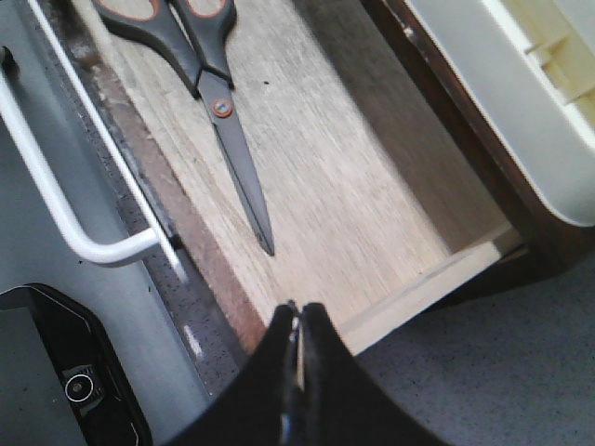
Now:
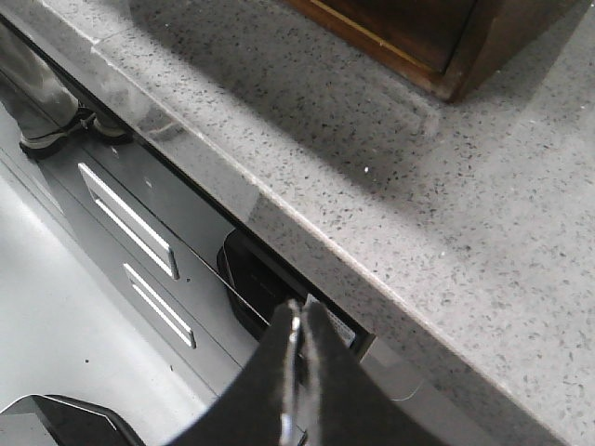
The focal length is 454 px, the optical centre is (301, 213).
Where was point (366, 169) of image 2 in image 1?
hidden
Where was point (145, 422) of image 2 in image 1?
[117, 328]
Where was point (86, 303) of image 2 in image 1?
[90, 210]
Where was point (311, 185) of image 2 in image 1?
hidden
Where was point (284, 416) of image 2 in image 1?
on the gripper
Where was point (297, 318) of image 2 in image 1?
on the gripper
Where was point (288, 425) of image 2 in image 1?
on the gripper
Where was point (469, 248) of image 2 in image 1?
out of view
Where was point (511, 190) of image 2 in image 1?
hidden
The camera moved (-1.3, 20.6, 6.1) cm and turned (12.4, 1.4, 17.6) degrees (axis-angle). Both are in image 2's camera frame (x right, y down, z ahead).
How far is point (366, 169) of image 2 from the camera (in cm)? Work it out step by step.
Match in image 1: hidden, so can't triangulate
Estimated depth ≈ 23.2 cm
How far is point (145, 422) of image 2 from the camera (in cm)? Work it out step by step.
Match in image 1: (117, 328)
Lens distortion: small
Without the rotation = (117, 328) rotated by (-12.4, -1.4, -17.6) degrees = (150, 501)
Shift in y = 501 - 422 = 79 px
Pixels from centre = 501 - 213 = 288 px
Depth = (focal length · move down - pixels from centre · move ahead) / shift = (454 · 20.6 - 288 · 6.1) / 79 = (9352.4 - 1756.8) / 79 = 7595.6 / 79 = 96.1 cm
